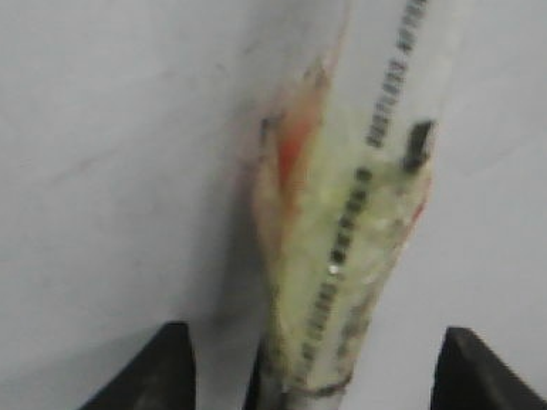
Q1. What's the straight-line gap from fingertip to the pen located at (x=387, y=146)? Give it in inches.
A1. 2.0

